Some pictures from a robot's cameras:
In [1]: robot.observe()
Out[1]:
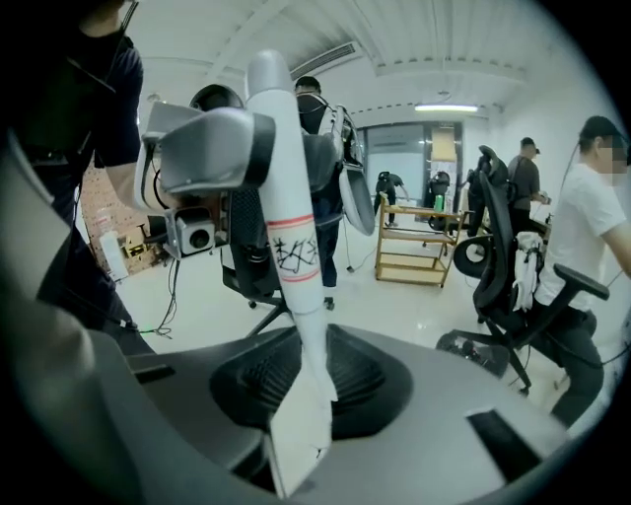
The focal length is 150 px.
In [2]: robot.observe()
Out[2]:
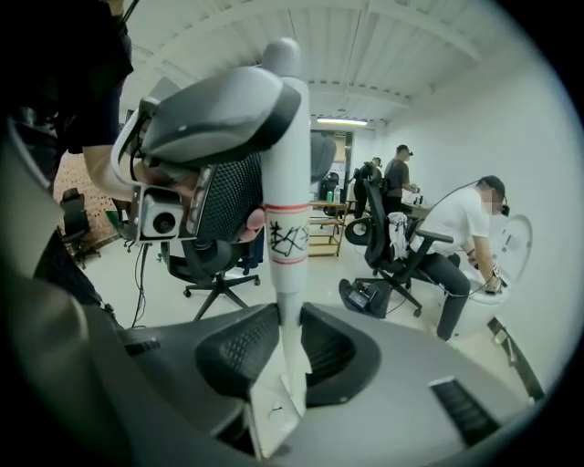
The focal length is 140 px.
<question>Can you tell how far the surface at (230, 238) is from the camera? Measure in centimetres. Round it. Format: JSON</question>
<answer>{"value_cm": 12}</answer>
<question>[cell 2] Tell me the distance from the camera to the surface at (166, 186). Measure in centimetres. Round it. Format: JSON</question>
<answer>{"value_cm": 8}</answer>
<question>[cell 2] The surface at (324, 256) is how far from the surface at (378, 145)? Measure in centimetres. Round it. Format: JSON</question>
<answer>{"value_cm": 361}</answer>
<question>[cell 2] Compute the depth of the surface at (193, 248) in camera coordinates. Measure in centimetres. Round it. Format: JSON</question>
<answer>{"value_cm": 56}</answer>
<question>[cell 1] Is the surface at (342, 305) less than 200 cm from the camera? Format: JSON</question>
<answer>{"value": true}</answer>
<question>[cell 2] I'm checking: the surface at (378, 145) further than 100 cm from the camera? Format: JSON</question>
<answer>{"value": true}</answer>
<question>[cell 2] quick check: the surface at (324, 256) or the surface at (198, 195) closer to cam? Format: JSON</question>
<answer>{"value": "surface at (198, 195)"}</answer>
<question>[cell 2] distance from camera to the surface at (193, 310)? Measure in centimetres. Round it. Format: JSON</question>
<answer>{"value_cm": 84}</answer>
